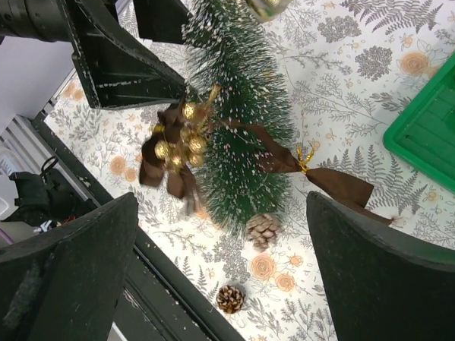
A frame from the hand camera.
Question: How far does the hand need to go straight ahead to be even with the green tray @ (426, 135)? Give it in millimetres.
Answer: 238 mm along the approach axis.

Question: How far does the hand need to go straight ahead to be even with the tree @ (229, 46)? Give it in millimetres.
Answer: 111 mm along the approach axis.

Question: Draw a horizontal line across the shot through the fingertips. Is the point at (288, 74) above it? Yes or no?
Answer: Yes.

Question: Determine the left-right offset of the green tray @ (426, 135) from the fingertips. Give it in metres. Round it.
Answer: 0.31 m to the right, approximately.

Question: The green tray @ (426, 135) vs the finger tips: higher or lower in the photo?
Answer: The green tray @ (426, 135) is higher in the photo.

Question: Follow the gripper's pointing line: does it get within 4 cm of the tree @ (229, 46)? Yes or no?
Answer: Yes

